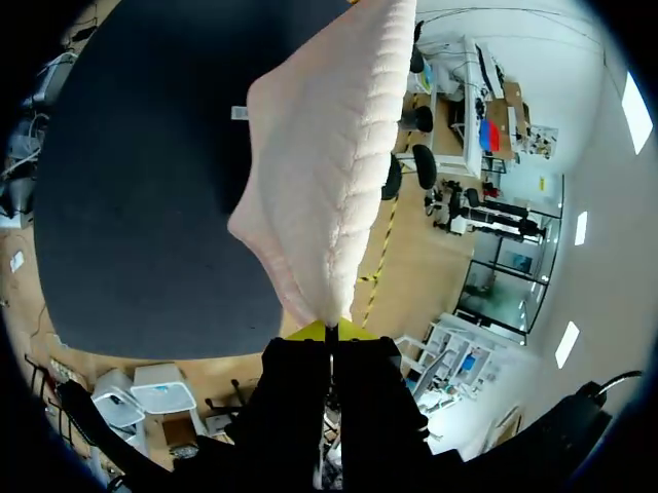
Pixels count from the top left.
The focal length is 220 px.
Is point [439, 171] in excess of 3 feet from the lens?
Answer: yes
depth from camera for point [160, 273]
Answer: about 1.1 feet
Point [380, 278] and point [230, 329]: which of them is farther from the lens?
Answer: point [380, 278]
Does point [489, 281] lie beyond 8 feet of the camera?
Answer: yes
